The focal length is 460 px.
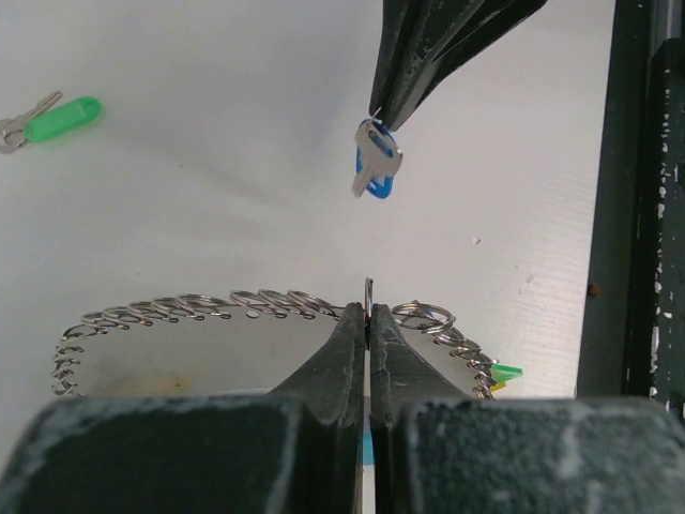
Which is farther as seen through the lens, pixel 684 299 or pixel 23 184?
pixel 23 184

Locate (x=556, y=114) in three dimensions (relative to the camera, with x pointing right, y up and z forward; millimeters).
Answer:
(147, 98, 308)

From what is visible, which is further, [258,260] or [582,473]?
[258,260]

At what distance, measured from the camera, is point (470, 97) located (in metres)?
0.31

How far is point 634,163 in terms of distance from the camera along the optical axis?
1.018ft

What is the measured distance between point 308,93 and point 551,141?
0.548 ft

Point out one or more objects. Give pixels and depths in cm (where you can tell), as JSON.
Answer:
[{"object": "blue-headed key", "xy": [377, 161], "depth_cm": 19.6}, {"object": "keyring", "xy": [241, 300]}]

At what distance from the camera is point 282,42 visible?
1.092 ft

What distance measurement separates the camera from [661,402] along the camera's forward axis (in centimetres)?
23.8

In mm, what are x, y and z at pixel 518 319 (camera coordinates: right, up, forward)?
(102, -36, 259)

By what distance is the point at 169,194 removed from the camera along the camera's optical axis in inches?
11.54

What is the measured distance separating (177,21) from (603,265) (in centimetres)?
34.0

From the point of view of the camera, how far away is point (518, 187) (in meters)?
0.29

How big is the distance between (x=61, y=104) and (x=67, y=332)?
0.16 m

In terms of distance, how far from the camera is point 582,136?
0.988 feet

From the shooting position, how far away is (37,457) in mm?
33

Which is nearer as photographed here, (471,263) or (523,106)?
(471,263)

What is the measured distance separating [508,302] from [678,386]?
0.10m
